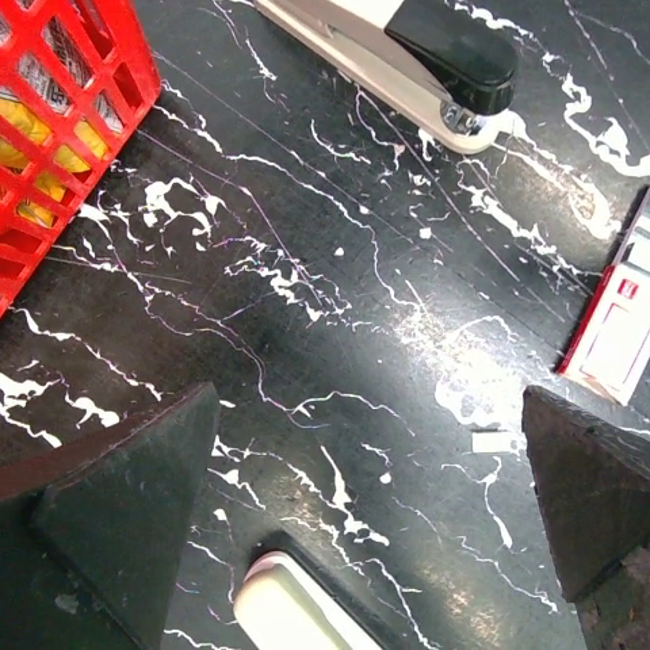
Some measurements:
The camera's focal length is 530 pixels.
From the end effector fingertips to the stapler at pixel column 420, row 54 it is 17.5 centimetres.
